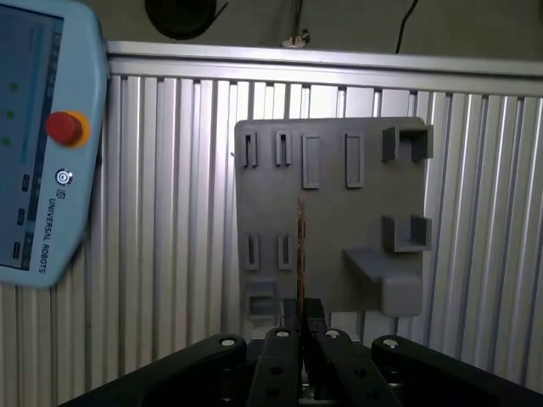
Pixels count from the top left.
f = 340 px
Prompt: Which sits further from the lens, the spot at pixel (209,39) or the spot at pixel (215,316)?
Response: The spot at pixel (209,39).

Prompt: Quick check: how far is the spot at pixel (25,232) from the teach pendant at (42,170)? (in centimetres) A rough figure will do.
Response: 7cm.

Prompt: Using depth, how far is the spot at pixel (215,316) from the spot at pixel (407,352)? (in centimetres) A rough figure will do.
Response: 31cm.

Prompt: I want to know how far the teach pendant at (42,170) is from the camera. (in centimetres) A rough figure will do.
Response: 34cm.

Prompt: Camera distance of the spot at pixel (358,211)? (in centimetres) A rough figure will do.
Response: 37cm.

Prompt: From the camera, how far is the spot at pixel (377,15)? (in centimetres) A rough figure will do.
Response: 113cm.

